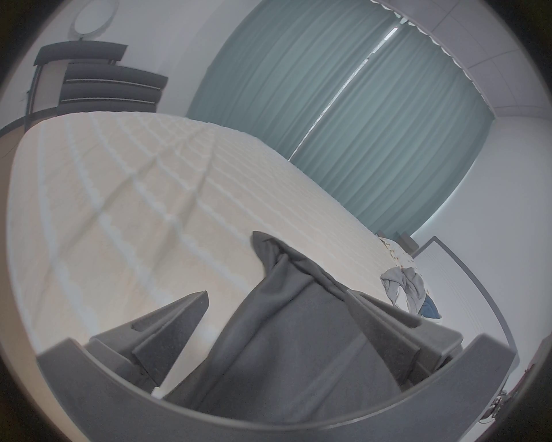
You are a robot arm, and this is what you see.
Q: Let me know the depth of point <401, 266>. Answer in millimetres.
A: 873 millimetres
Q: Taking depth into account, what's the distance between point <386, 265> and point <294, 102>, in millimetres?
A: 1635 millimetres
Q: What is the true 3D distance from point <401, 266> to point <267, 325>, in millimetres?
A: 1204 millimetres
Q: In this picture, how far from the camera is point <267, 325>, in millimetres?
A: 156 millimetres
Q: Measure point <354, 138> to point <239, 262>, straight line. Answer in millimetres.
A: 1599 millimetres
Q: point <239, 262> further from lens than point <372, 228>
True or false?
A: false
Q: Estimate the distance between the camera and point <386, 265>. Answer in millimetres.
A: 731 millimetres
Q: i need the depth for point <354, 138>
Answer in millimetres.
A: 1260 millimetres
